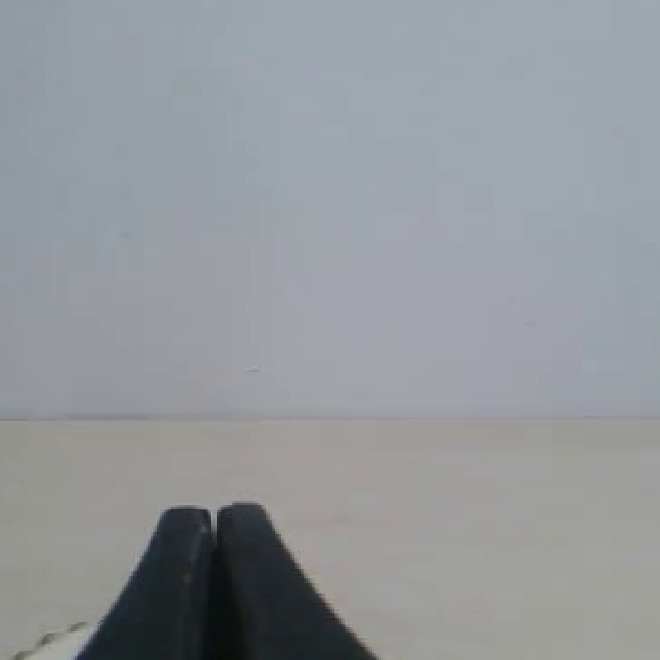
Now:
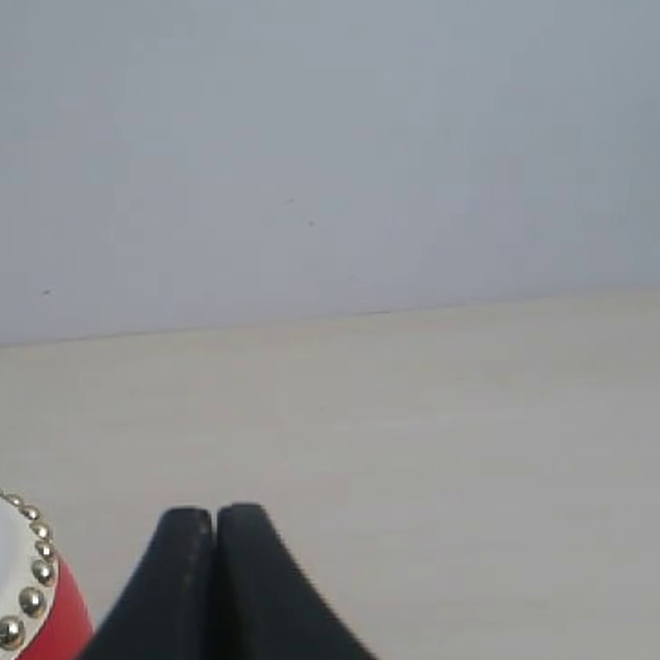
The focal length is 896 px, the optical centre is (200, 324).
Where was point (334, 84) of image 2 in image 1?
[567, 195]
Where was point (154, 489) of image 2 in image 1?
[358, 603]
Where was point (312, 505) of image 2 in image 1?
[522, 647]
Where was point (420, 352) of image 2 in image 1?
[642, 474]
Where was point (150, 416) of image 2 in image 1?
[353, 517]
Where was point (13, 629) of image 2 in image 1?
out of view
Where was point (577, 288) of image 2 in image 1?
out of view
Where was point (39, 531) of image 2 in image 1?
out of view
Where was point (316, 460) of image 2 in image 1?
[526, 593]
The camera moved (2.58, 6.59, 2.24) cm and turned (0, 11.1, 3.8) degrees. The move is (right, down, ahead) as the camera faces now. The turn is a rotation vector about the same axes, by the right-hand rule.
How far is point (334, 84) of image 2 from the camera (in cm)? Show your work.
Match in image 1: (567, 195)
Lens distortion: small
With the camera's turn undone = (567, 195) rotated by (0, -11.1, -3.8) degrees = (368, 185)
Shift in y = 185 - 84 = 101 px
Pixels from centre = 185 - 324 = -139 px
Depth = (focal length * move down - pixels from centre * move ahead) / shift = (896 * 6.59 - (-139) * 2.24) / 101 = (5904.64 - (-311.36)) / 101 = 6216 / 101 = 61.5 cm
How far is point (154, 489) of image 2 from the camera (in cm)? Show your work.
Match in image 1: (358, 603)
Lens distortion: small
With the camera's turn undone = (358, 603) rotated by (0, -11.1, -3.8) degrees = (201, 593)
Shift in y = 593 - 489 = 104 px
Pixels from centre = 593 - 324 = 269 px
Depth = (focal length * move down - pixels from centre * move ahead) / shift = (896 * 6.59 - 269 * 2.24) / 104 = (5904.64 - 602.56) / 104 = 5302.08 / 104 = 51.0 cm
